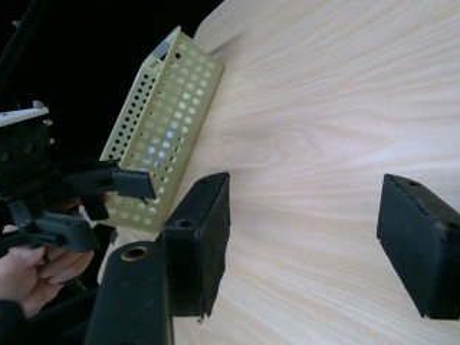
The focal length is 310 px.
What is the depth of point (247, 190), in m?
0.294
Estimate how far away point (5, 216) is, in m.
0.231
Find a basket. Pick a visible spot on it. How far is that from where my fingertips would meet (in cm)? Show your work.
Where the fingertips would meet: pixel (298, 190), depth ≈ 11.2 cm
Basket: pixel (164, 122), depth ≈ 42.3 cm
Forward = object depth − fingertip depth = 42.3 − 11.2 = 31.1 cm
Right of the fingertips ≈ -15.7 cm
Down from the fingertips ≈ -7.4 cm
Straight-line distance = √(forward² + right² + down²) = √(31.1² + (-15.7)² + (-7.4)²) = 35.6 cm
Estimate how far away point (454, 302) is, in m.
0.065
